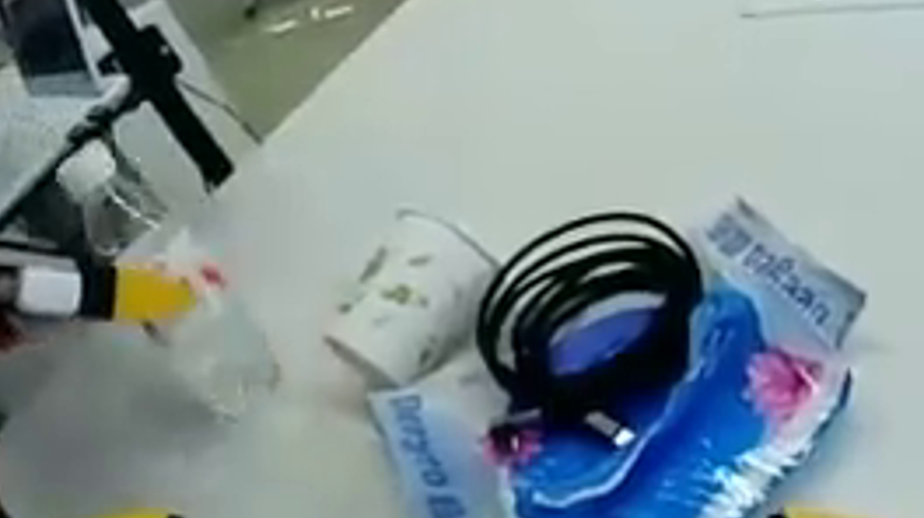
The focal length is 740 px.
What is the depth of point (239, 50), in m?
4.048
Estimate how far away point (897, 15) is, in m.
0.438
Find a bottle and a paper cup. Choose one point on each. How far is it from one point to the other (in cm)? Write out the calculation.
Bottle: at (222, 355), depth ≈ 38.7 cm
Paper cup: at (407, 316), depth ≈ 35.4 cm
Offset in the image plane ≈ 10.9 cm
Depth offset = 38.7 - 35.4 = 3.3 cm
Distance = √(offset in the image plane² + depth offset²) = √(10.9² + 3.3²) = 11.4 cm
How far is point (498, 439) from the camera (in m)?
0.298
